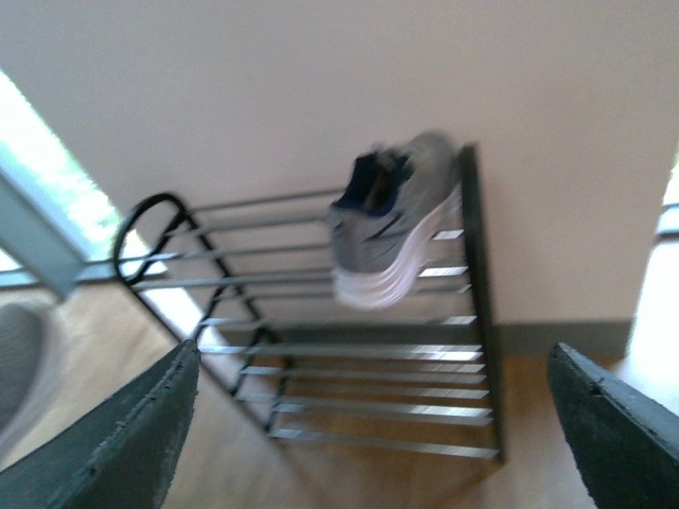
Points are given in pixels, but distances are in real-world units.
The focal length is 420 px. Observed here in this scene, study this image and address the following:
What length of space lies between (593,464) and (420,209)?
1.138ft

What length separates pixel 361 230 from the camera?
14.64 inches

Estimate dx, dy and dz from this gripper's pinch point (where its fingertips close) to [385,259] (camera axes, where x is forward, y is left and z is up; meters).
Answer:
(0.294, -0.035, 0.023)

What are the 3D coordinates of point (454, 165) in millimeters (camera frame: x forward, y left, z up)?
(481, -131, 106)

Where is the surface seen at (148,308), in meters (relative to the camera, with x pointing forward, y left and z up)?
(0.629, 0.287, -0.073)

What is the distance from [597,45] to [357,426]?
782 mm

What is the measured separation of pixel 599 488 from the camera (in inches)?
3.22

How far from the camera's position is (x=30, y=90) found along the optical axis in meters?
0.63

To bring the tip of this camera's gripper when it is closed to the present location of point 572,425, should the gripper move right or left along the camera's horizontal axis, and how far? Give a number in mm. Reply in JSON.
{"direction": "right", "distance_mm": 42}

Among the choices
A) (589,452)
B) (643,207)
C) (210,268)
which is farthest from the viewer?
(210,268)

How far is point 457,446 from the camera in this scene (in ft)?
2.63

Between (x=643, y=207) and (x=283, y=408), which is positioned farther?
(x=283, y=408)

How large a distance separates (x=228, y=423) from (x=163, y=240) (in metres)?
0.55

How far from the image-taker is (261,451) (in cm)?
93.8

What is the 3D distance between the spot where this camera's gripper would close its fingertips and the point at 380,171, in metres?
0.32

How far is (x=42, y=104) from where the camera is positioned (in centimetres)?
64.7

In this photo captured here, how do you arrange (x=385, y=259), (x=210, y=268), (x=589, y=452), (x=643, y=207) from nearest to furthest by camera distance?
(x=589, y=452) < (x=385, y=259) < (x=643, y=207) < (x=210, y=268)

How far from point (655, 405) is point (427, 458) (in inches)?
32.33

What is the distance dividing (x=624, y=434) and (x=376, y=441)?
0.83m

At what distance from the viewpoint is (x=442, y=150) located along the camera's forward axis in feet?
1.60

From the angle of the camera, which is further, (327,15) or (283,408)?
(283,408)

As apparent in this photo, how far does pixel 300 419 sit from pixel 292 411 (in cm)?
3.2

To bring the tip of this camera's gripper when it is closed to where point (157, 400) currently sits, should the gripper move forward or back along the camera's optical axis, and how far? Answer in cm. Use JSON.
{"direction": "back", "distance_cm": 2.3}

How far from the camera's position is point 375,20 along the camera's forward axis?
1.515 feet

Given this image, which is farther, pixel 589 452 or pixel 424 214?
pixel 424 214

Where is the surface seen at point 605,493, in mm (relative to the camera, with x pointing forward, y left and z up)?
(81, -51, -45)

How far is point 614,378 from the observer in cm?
8.4
